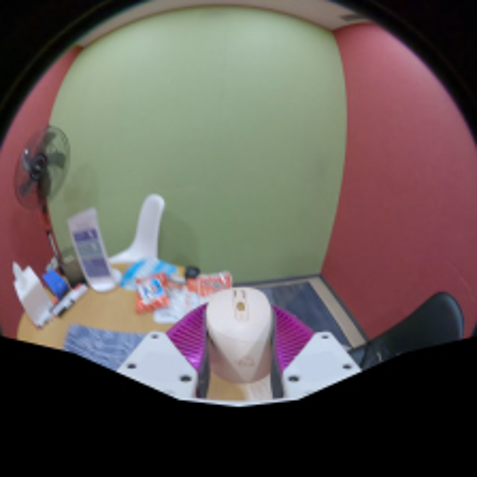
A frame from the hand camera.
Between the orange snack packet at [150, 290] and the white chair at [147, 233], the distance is 52 centimetres.
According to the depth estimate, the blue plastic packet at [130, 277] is 44 centimetres from the camera.
